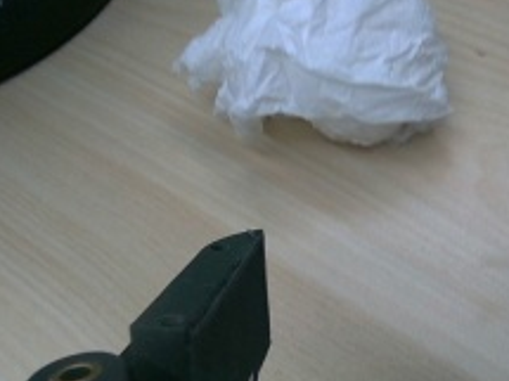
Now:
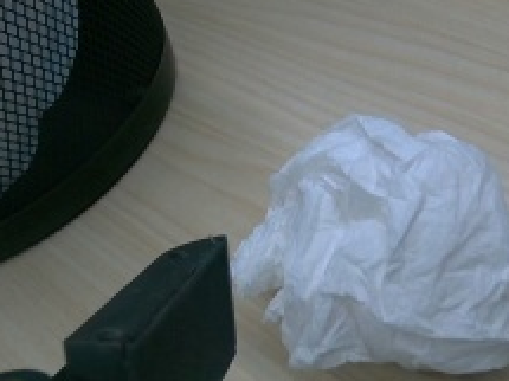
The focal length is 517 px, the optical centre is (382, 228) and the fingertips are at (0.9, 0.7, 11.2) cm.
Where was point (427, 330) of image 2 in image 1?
[347, 75]
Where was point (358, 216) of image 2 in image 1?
out of view
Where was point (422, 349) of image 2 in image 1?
[344, 96]
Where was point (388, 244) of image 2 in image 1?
[313, 5]
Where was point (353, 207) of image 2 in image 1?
out of view
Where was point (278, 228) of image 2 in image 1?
[224, 27]
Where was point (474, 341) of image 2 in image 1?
[389, 89]
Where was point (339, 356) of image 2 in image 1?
[273, 106]
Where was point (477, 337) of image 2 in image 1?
[391, 83]
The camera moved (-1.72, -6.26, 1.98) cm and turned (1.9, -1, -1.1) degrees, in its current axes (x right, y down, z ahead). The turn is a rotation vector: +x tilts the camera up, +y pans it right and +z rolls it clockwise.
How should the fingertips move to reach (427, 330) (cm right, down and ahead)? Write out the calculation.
Same point in image 1: (347, 75)
Lens distortion: small
Without the rotation = (347, 75) rotated by (-1.9, 1, 1.1) degrees = (359, 93)
Parallax in y = 93 - 330 = -237 px
Pixels from centre = 93 - 228 = -135 px
Depth = (focal length × move down - pixels from centre × move ahead) / parallax = (517 × (-6.26) - (-135) × 1.98) / (-237) = (-3236.42 - (-267.3)) / (-237) = -2969.12 / (-237) = 12.5 cm
Right of the camera = (x - centre x) × depth / focal length = (427 - 382) × 12.5 / 517 = 1.1 cm
Down from the camera = (y - centre y) × depth / focal length = (330 - 228) × 12.5 / 517 = 2.5 cm
From the fingertips = (right, down, depth) - fingertips = (1.1, 2.5, 12.5) - (0.9, 0.7, 11.2) = (0.2, 1.8, 1.3) cm
If I closed now, would that point be between the fingertips? no
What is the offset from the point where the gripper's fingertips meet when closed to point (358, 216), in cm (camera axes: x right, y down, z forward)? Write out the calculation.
Same point in image 1: out of view, so can't triangulate
Depth ≈ 13.6 cm
Right of the camera = (x - centre x) × depth / focal length = (358 - 382) × 13.6 / 517 = -0.6 cm
Down from the camera = (y - centre y) × depth / focal length = (216 - 228) × 13.6 / 517 = -0.3 cm
From the fingertips = (right, down, depth) - fingertips = (-0.6, -0.3, 13.6) - (0.9, 0.7, 11.2) = (-1.5, -1.0, 2.4) cm
If I closed now, would that point be between the fingertips? no
